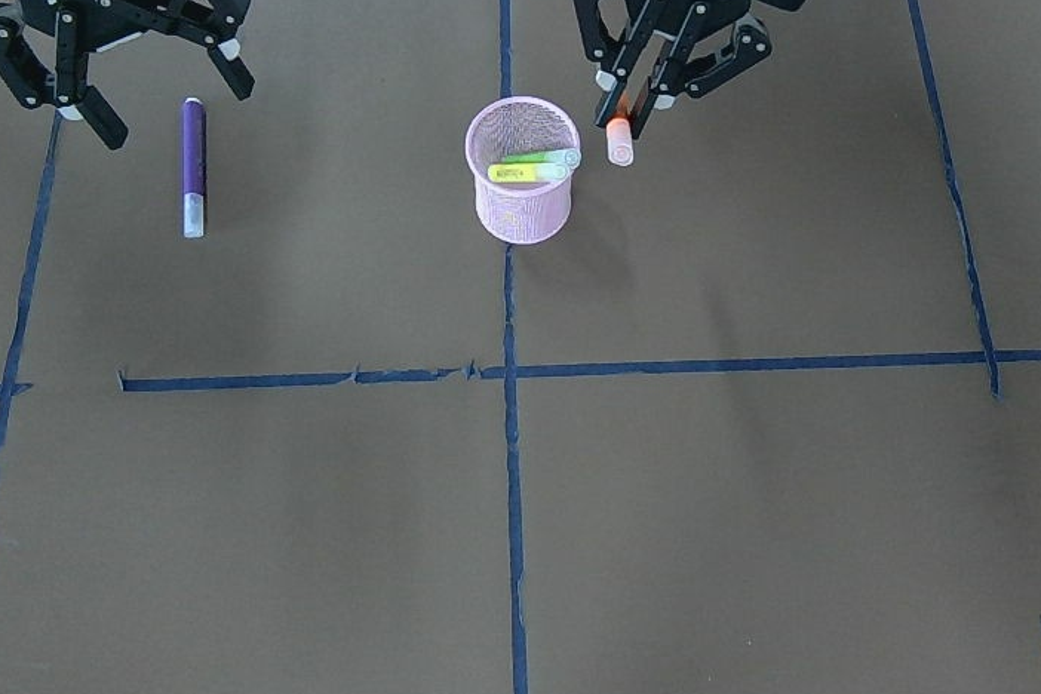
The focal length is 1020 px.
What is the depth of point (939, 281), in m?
0.89
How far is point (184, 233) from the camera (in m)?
0.87
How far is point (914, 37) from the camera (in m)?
0.99
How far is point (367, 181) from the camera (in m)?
0.90
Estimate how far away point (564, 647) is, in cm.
74.9
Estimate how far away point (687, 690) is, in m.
0.74
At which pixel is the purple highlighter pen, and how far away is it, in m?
(195, 147), 0.896 m
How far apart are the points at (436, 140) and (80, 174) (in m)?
0.31
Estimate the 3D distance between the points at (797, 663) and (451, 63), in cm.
59.1
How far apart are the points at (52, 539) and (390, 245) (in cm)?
33.9
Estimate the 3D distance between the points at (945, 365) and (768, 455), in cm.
17.2
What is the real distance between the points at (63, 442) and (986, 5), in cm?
92.1
